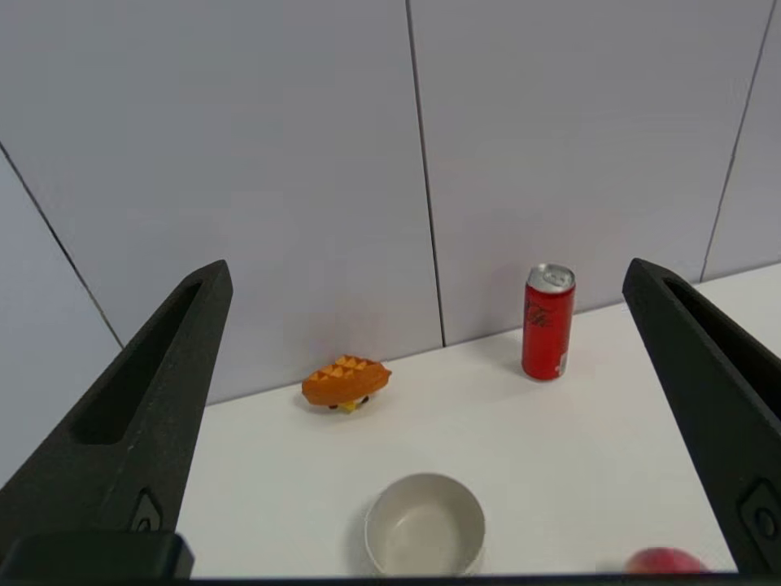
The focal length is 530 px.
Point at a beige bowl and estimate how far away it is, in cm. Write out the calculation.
Pixel: (425, 518)
Opposite edges: (365, 524), (485, 524)
Apparent size = 485 - 365 = 120 px
Actual size ≈ 11.4 cm
Distance from the camera = focal length × actual size / apparent size = 530 × 11.4 / 120 = 50.4 cm
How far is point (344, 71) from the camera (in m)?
0.510
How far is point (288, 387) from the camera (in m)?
0.734
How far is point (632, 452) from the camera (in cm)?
57.1
